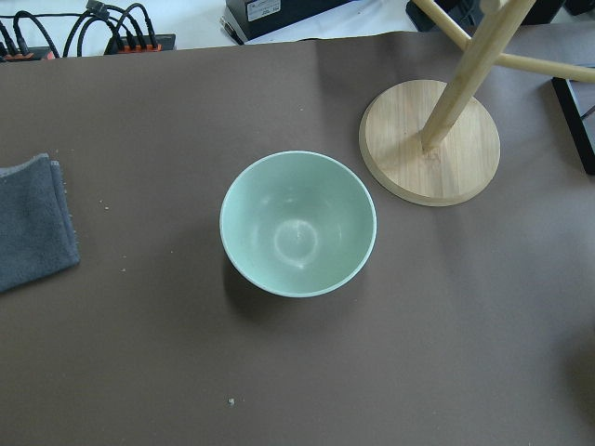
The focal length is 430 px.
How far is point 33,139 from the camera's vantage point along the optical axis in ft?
1.471

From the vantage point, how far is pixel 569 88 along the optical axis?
473 mm

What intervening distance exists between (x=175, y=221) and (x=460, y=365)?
0.978 ft

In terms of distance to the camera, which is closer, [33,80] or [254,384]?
[254,384]

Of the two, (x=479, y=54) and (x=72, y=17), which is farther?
(x=72, y=17)

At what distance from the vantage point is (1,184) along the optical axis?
41.8 centimetres

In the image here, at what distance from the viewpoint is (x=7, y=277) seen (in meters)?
0.386

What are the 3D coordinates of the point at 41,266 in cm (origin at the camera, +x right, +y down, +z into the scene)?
(-23.4, 4.1, 39.0)

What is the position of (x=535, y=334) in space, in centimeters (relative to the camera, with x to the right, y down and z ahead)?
(21.8, 10.4, 39.6)

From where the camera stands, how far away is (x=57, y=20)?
607 millimetres

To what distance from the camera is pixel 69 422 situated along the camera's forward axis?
0.358 metres

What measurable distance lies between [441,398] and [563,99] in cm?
35.6

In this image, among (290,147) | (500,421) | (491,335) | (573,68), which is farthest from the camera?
(290,147)

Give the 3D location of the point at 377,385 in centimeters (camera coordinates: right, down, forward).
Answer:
(6.9, 14.3, 37.6)

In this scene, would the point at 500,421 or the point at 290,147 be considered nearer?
the point at 500,421

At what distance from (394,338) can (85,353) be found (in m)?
0.274

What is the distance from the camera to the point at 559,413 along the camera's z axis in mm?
372

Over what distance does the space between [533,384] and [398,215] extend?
0.633 feet

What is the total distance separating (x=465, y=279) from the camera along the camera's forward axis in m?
0.412

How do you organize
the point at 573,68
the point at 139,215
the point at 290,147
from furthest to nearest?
the point at 290,147 → the point at 139,215 → the point at 573,68

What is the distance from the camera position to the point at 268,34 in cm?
63.6

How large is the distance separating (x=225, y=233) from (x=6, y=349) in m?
0.221

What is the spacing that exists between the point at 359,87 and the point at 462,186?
159 millimetres
